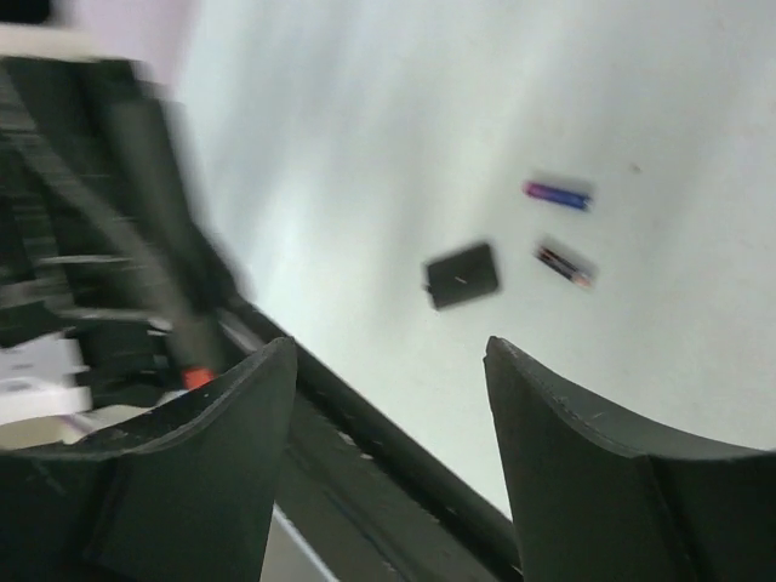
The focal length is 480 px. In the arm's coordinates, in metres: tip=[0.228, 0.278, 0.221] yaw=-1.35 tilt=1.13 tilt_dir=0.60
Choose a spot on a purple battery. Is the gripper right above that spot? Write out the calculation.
Purple battery: pixel (577, 200)
Going straight down, the gripper lands at: (583, 345)
Offset right in the picture: about 0.005 m
Offset up in the picture: about 0.091 m
Picture right, in the arm's axes = (cos(yaw), sin(yaw)) = (cos(-1.35), sin(-1.35)) = (0.219, -0.976)
Picture up, in the arm's axes = (-sin(yaw), cos(yaw)) = (0.976, 0.219)
Move = offset right * picture right + offset up * picture up = 0.005 * (0.219, -0.976) + 0.091 * (0.976, 0.219) = (0.090, 0.015) m
Target = tip + move = (0.228, 0.278) + (0.090, 0.015) = (0.318, 0.293) m
Length of the move = sqrt(0.090^2 + 0.015^2) = 0.091 m
Lined up (within 0.02 m)? 0.091 >= 0.02, so no
